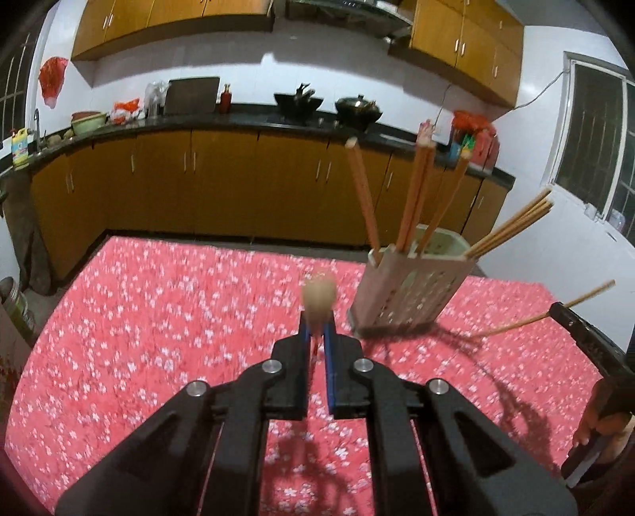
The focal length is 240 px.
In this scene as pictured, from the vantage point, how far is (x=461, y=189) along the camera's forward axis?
146.6 centimetres

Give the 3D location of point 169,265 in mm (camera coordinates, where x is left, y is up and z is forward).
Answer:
(241, -10, 347)

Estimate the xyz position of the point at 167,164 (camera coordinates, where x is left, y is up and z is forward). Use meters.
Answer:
(0.859, 0.541, 1.137)

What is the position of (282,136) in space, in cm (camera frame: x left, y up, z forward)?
(18.2, 65.0, 117.0)

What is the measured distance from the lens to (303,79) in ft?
4.660

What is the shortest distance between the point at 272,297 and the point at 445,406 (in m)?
0.307

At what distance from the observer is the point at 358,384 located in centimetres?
6.9

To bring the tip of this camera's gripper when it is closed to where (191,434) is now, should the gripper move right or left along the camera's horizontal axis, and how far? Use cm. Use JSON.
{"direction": "left", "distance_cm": 3.1}

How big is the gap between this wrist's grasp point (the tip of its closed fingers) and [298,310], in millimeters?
207

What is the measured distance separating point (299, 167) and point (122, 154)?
3.677 ft

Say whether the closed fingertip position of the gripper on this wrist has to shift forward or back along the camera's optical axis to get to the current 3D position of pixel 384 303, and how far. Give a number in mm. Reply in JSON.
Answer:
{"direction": "forward", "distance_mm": 144}

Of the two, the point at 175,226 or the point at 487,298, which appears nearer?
the point at 487,298

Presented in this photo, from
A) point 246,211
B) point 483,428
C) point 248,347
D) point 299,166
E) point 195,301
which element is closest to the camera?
point 483,428

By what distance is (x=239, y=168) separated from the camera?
1235 millimetres

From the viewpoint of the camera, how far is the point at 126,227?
1299 mm

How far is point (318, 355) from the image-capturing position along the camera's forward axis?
0.919 ft

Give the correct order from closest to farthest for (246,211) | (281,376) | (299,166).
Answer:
(281,376) → (299,166) → (246,211)

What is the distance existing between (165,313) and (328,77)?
183.8 centimetres

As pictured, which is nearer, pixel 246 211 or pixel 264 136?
pixel 264 136

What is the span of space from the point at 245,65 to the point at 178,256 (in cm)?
169.2

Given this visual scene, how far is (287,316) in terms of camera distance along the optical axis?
0.321 metres

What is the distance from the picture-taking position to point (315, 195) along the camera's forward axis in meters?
1.399

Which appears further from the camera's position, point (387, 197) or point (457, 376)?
point (387, 197)

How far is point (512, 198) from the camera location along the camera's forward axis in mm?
1469

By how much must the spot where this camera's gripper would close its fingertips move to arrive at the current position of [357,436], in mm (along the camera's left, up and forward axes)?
(-42, -147, 68)

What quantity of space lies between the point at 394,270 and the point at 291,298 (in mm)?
167

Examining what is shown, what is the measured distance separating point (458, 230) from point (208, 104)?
2.114m
